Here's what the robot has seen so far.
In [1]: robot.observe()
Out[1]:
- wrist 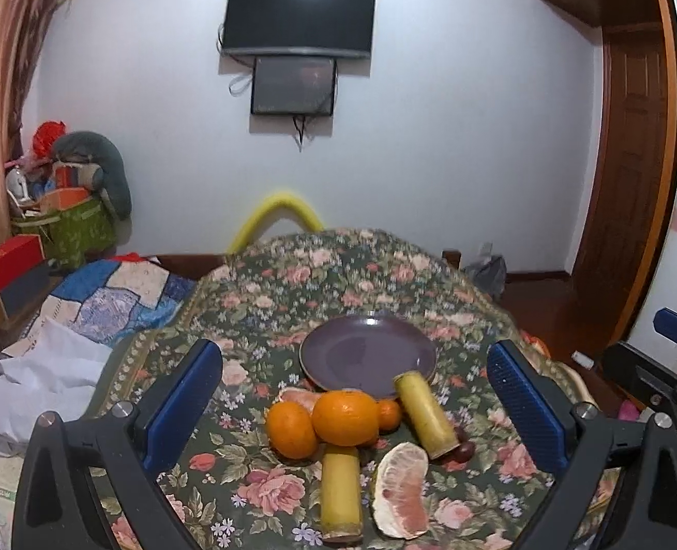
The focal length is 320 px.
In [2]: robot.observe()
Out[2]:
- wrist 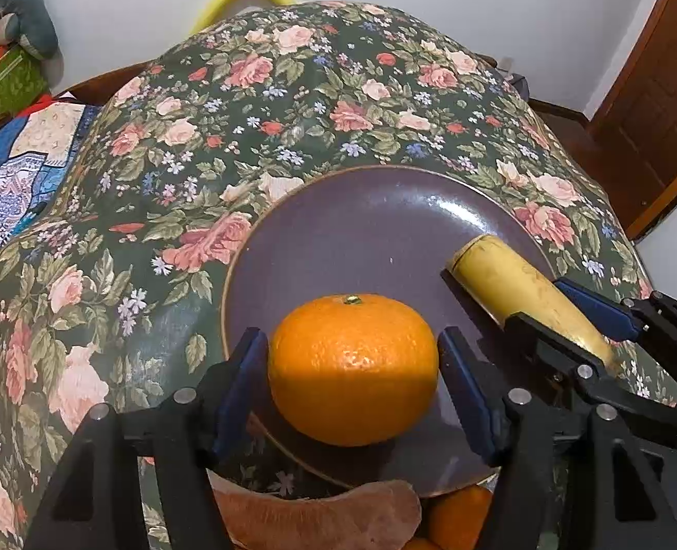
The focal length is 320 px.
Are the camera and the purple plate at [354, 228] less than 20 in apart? Yep
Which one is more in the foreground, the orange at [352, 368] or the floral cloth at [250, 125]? The orange
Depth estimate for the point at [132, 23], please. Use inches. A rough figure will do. Approx. 29 in
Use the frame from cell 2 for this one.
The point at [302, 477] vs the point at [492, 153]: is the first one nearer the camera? Yep
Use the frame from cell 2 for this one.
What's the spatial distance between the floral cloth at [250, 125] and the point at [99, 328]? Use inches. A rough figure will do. Approx. 9 in
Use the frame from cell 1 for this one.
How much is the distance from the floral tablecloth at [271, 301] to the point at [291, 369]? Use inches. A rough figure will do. Approx. 10 in
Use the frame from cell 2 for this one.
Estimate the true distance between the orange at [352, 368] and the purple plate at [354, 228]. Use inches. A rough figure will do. Approx. 4 in
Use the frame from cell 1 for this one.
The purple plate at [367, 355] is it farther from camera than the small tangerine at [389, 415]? Yep
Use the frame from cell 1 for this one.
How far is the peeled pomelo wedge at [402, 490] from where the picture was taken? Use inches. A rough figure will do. Approx. 9 in
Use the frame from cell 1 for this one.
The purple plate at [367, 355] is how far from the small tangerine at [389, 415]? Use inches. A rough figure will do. Approx. 5 in
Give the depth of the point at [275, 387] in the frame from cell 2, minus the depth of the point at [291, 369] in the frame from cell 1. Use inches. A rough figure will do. -12 in
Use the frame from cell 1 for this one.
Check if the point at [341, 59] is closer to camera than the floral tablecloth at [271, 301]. Nope
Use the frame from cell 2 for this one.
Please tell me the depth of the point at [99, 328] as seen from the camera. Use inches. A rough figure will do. Approx. 6 in
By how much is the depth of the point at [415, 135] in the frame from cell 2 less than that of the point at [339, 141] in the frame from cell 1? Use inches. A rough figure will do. 48 in
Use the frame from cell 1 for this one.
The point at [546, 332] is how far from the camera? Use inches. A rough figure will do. Approx. 60 in
